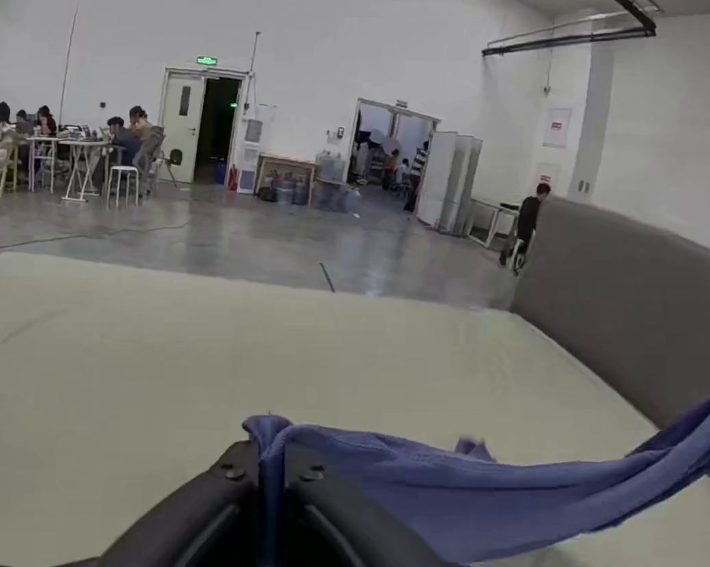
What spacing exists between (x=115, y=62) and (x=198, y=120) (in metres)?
1.952

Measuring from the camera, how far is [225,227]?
159.09 inches

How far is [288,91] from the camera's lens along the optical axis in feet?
20.881

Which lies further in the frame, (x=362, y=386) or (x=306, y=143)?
(x=306, y=143)

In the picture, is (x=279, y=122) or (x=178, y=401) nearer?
(x=178, y=401)

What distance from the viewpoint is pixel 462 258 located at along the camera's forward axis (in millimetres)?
5345

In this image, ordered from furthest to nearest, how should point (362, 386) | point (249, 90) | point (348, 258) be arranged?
point (249, 90) → point (348, 258) → point (362, 386)

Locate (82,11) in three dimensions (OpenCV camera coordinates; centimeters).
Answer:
(-463.5, -505.6, 460.9)

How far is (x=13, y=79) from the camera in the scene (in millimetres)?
4567

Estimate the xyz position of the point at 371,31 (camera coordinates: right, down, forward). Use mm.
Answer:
(519, -4703, 6337)

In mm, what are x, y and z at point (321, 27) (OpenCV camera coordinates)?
(-397, -4671, 6084)

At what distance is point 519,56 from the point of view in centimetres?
722.8

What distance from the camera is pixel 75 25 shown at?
4662mm

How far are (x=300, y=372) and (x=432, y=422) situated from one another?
11.47 inches

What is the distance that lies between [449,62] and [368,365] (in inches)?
308.50

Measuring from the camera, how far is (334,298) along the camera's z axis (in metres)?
1.260

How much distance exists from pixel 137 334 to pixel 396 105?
729.6cm

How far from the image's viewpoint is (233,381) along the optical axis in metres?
0.705

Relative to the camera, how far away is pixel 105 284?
940 mm

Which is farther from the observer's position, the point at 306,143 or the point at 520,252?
the point at 306,143

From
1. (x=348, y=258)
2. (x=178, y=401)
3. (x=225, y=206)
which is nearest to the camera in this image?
(x=178, y=401)

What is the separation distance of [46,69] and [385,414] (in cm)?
804.6

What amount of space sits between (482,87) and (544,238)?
7325mm
